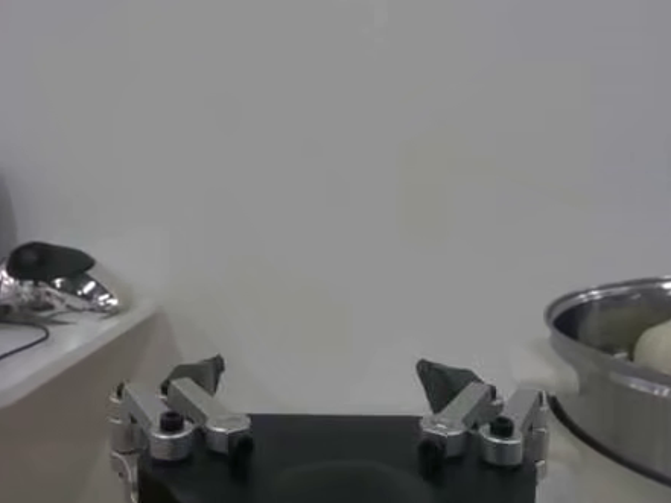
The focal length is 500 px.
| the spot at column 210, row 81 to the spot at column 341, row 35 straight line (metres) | 0.201 |
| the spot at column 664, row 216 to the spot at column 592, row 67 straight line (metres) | 0.218 |
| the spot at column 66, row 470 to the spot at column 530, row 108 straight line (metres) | 0.915 |
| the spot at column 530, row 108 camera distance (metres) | 0.688 |
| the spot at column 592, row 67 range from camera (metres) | 0.674 |
